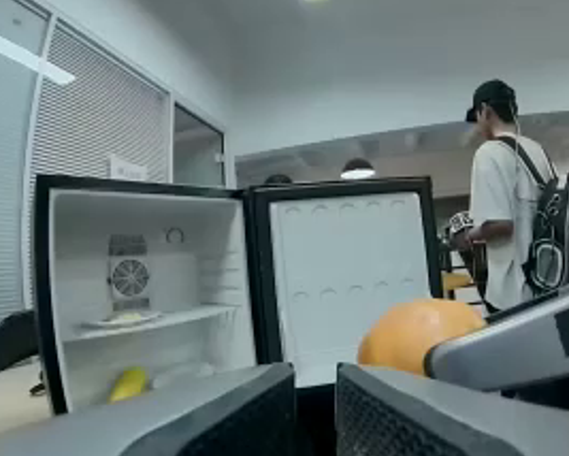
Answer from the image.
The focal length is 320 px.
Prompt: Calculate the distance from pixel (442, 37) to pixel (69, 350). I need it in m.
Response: 3.360

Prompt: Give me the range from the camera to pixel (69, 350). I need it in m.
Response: 0.605

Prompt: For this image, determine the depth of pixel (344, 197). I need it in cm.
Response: 68.2

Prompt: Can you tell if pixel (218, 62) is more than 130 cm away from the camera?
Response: Yes.

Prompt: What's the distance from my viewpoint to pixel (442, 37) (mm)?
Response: 2478

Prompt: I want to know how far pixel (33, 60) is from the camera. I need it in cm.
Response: 127.8

